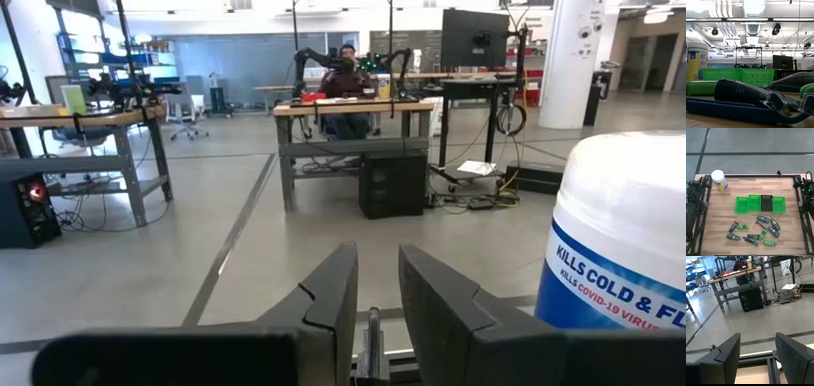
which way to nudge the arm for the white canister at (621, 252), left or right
right

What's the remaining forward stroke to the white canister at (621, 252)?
12mm

